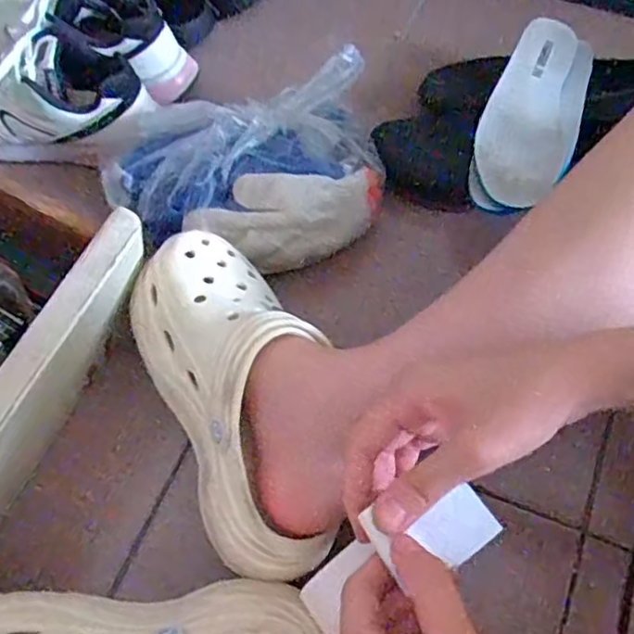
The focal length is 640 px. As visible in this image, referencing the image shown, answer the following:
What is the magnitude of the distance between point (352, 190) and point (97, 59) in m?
0.283

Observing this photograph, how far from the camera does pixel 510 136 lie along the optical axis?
59.6 centimetres

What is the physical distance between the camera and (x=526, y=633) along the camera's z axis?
45.0cm

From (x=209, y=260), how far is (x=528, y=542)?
1.052ft

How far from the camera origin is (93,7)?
2.122 ft

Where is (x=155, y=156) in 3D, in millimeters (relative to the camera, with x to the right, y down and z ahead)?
(-141, -141, 558)

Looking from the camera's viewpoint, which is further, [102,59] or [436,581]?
[102,59]

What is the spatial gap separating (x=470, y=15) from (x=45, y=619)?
2.779 feet

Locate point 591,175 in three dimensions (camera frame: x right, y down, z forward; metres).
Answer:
(0.173, -0.089, 0.401)

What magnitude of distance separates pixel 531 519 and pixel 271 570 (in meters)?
0.208

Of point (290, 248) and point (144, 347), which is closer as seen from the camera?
point (144, 347)

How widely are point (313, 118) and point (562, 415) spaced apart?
1.164 ft

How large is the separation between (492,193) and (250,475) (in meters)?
0.314

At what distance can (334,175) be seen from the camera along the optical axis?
0.531 metres

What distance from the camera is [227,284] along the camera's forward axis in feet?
1.570

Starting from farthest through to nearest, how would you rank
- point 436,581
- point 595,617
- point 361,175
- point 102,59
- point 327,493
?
point 102,59 > point 361,175 > point 595,617 > point 327,493 > point 436,581

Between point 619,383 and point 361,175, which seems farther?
point 361,175

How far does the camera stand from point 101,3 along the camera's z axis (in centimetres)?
64.8

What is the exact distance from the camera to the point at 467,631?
0.882 feet

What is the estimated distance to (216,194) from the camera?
1.751 feet

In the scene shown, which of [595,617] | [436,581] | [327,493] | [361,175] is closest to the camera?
[436,581]

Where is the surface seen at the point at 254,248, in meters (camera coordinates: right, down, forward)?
(-0.053, -0.058, 0.541)

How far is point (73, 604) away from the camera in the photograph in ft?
1.303
